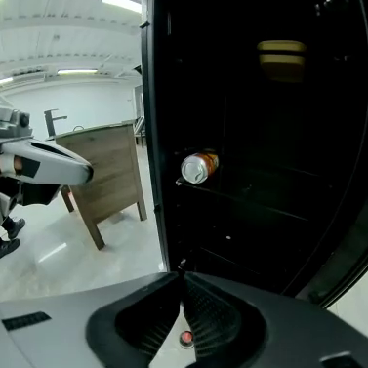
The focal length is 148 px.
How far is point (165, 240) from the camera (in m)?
0.421
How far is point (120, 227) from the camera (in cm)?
114.1
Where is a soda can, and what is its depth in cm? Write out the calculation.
Location: (197, 167)
Endpoints: (199, 153), (199, 184)
Size in pixels = 184 - 153 = 31 px
True size ≈ 6.4 cm
Depth = focal length × true size / size in pixels = 148 × 6.4 / 31 = 30.6 cm
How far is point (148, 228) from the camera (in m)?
1.132
